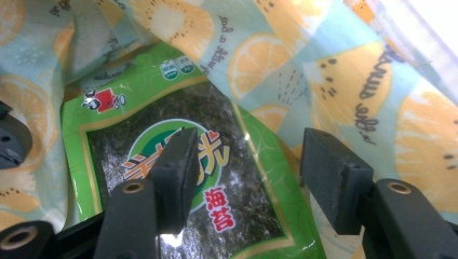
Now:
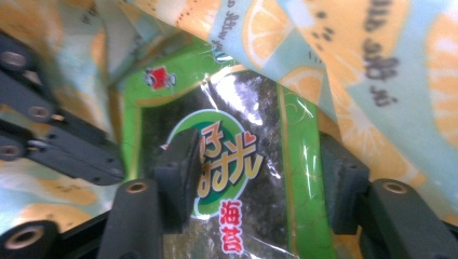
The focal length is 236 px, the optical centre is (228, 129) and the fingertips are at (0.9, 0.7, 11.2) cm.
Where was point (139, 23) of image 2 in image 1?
[118, 26]
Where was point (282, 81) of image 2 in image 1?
[252, 112]
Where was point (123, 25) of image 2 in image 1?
[98, 24]
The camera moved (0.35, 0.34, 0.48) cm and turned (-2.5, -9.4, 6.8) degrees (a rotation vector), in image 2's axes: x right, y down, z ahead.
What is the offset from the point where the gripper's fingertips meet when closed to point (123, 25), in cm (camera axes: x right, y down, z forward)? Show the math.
In image 1: (98, 24)
Lens distortion: small
With the camera's turn undone = (98, 24) rotated by (2.5, 9.4, -6.8) degrees = (132, 33)
Parallax in x = 132 − 123 = 9 px, too small to triangulate
Depth ≈ 13.6 cm
Right of the camera = (x − centre x) × depth / focal length = (123 − 228) × 13.6 / 236 = -6.1 cm
Down from the camera = (y − centre y) × depth / focal length = (25 − 129) × 13.6 / 236 = -6.0 cm
From the fingertips = (right, down, depth) − fingertips = (-6.1, -6.0, 13.6) − (0.9, 0.7, 11.2) = (-7.0, -6.7, 2.4) cm
If I closed now, would that point be between the fingertips? no
